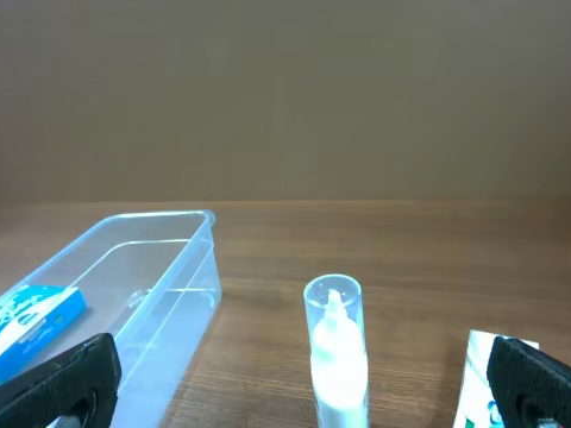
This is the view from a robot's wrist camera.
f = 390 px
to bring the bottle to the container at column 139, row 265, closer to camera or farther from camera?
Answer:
farther
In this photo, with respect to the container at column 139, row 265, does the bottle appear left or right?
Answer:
right
